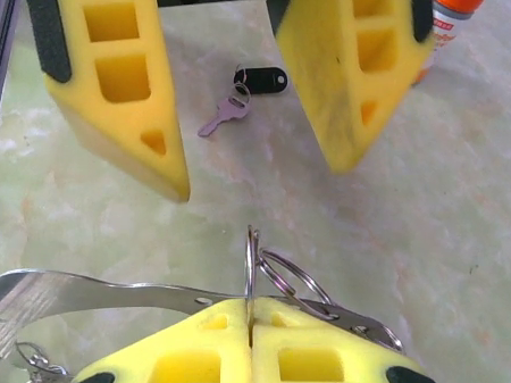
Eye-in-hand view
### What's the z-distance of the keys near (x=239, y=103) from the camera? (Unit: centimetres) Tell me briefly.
Approximately 36.1 centimetres.

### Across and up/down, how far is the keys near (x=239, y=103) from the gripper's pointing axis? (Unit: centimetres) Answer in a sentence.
It's 0.4 centimetres left and 4.6 centimetres down in the gripper's frame.

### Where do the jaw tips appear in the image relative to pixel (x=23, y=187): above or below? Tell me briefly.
The jaw tips appear below pixel (x=23, y=187) in the image.

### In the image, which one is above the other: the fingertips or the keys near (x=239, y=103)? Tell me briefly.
The keys near (x=239, y=103) appears above the fingertips in the image.

